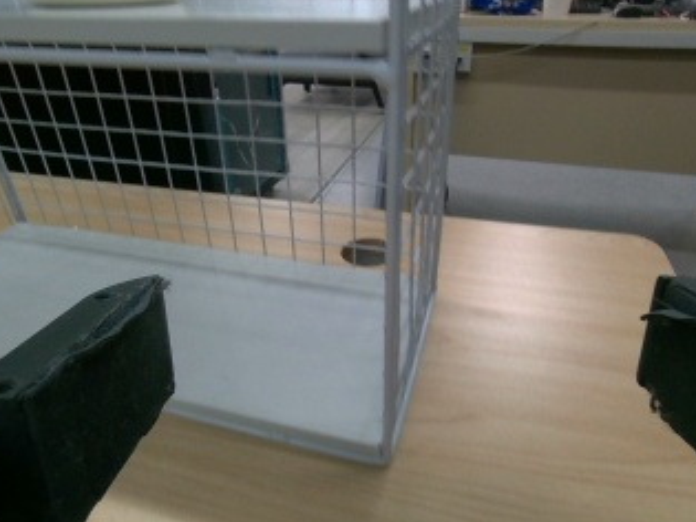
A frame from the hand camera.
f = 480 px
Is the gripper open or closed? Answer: Open
Compared with point (683, 213), is point (520, 38) farther from the camera? Answer: No
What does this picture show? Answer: A wire-sided rack with flat shelves stands on a wooden table, with two dark gripper fingers at the left and right edges and part of a room behind.
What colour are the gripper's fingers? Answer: Black
